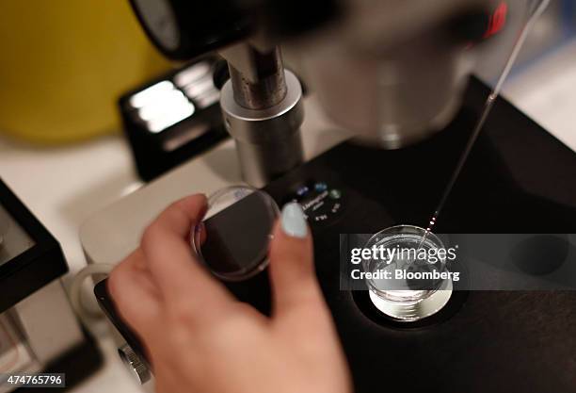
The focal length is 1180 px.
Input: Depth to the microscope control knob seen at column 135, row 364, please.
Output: 59.5 centimetres.
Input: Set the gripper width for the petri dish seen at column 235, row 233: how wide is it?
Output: 4.9 centimetres.
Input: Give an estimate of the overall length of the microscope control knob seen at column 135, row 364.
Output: 2.1 centimetres.
